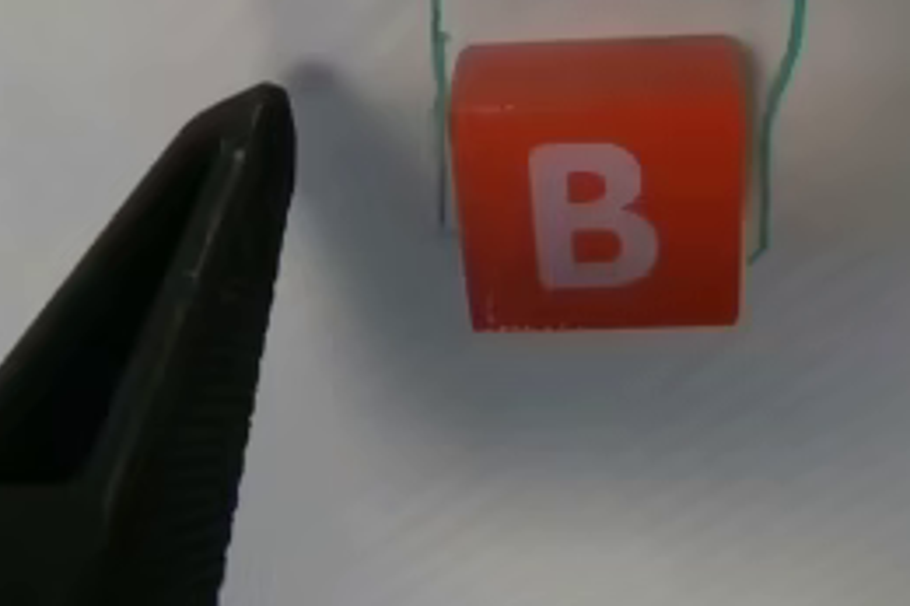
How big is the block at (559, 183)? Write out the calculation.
True size ~ 3.0 cm
Endpoints: (457, 186), (748, 180)
Apparent size = sqrt((748 - 457)**2 + (186 - 180)**2) = 291 px
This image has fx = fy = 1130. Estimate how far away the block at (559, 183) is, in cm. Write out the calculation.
Distance from the camera = focal length * true size / apparent size = 1130 * 3.0 / 291 = 11.6 cm
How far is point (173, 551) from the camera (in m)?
0.083
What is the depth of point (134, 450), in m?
0.077
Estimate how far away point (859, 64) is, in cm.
12.4
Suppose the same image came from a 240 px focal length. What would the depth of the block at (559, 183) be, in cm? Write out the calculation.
Distance from the camera = focal length * true size / apparent size = 240 * 3.0 / 291 = 2.5 cm
